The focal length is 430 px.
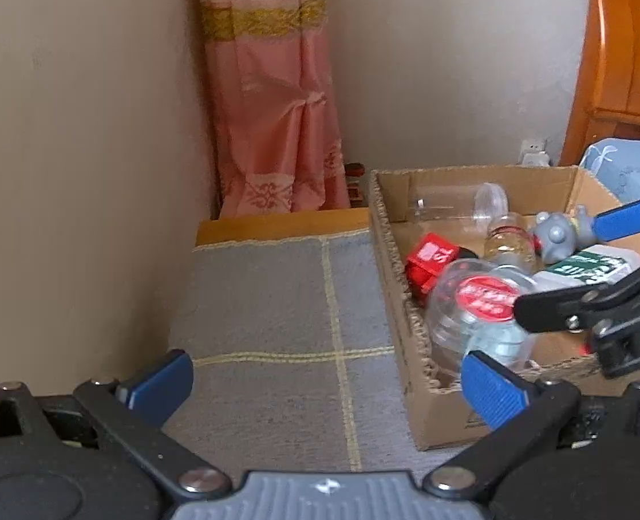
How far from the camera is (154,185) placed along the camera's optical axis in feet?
1.505

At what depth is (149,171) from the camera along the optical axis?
0.442 m

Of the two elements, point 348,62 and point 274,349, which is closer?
point 274,349

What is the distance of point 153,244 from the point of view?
444mm

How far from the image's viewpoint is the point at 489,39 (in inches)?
35.90

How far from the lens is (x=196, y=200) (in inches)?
25.50

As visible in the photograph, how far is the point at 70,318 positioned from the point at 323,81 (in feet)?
1.928

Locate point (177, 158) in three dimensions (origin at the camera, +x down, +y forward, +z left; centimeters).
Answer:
(-13.8, 55.1, 19.5)

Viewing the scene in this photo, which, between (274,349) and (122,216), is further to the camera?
(122,216)

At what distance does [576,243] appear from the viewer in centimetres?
34.6

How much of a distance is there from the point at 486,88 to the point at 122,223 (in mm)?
980

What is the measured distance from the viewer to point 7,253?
0.197m

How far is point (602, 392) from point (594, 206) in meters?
0.230

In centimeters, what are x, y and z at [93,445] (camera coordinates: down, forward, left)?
(4.5, 8.6, 5.5)

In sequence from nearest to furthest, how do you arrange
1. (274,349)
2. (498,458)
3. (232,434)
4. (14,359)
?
(498,458) < (14,359) < (232,434) < (274,349)

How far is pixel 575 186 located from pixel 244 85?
0.530 metres

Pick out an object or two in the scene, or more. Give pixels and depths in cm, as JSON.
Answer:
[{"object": "grey toy", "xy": [558, 229], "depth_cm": 34.5}, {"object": "small bottle", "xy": [506, 241], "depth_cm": 31.7}, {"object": "red packet", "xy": [426, 262], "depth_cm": 31.4}, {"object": "cardboard box", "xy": [446, 418], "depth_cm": 22.1}, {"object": "red label", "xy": [480, 303], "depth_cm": 24.1}, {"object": "pink curtain", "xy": [269, 86], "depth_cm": 67.1}]

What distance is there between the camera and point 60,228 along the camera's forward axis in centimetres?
25.9
